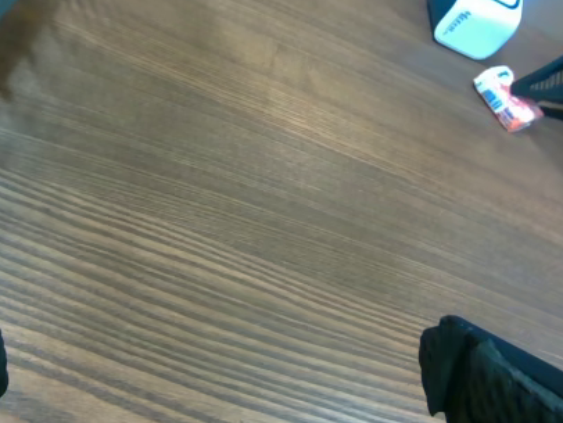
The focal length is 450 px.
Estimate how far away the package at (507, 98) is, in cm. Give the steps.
Actual size ≈ 7.6 cm
Opposite edges: (487, 71), (527, 125)
Size in the image = √((527 − 487)² + (125 − 71)²) = 67 px
Depth = focal length × actual size / size in the image = 450 × 7.6 / 67 = 51.0 cm
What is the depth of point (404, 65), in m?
0.493
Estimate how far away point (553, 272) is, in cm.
42.3
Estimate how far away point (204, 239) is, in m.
0.305
